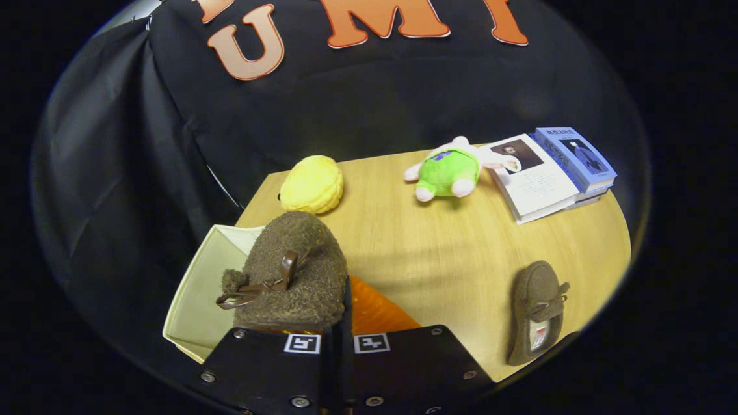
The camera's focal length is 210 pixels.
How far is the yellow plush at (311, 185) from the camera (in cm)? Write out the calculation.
True span ~ 14.3 cm
Opposite edges: (282, 185), (342, 185)
Span in pixels = 342 - 282 = 60 px
Depth = focal length * true span / span in pixels = 210 * 14.3 / 60 = 50.0 cm
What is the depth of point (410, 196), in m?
0.477
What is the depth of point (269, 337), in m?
0.065
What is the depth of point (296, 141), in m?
0.765
